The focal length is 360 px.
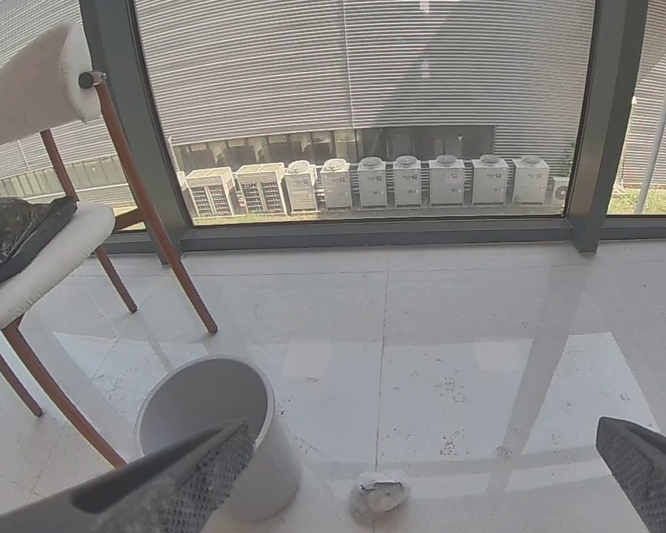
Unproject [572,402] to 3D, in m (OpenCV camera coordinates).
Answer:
(0.492, 0.300, 0.628)

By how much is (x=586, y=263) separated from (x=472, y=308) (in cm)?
44.1

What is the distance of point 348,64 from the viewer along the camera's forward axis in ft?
3.17

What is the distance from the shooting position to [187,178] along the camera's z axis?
4.154 ft

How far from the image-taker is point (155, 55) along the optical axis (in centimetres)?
103.7

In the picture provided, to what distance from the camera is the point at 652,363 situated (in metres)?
0.62

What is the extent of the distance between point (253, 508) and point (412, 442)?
316mm

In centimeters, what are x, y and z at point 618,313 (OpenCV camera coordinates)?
(74.9, 13.5, 76.6)

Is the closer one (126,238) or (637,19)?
(637,19)

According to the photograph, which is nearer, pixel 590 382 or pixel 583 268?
pixel 590 382

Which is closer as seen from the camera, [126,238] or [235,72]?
[235,72]

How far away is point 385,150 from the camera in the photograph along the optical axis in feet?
3.58

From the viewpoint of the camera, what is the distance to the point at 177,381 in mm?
611

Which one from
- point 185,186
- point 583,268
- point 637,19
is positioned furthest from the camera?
point 185,186

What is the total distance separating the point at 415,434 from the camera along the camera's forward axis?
2.205ft

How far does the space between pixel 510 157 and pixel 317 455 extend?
990mm

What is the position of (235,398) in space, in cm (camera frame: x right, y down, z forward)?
(-18.4, 23.8, 65.4)

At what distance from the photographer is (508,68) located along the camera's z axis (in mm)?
872

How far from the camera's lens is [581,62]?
805 millimetres

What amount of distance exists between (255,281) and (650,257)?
130.1 centimetres

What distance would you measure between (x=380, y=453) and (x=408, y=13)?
1083 millimetres

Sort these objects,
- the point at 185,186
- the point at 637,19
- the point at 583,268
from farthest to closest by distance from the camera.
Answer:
the point at 185,186 → the point at 583,268 → the point at 637,19

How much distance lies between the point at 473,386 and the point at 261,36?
1093 mm
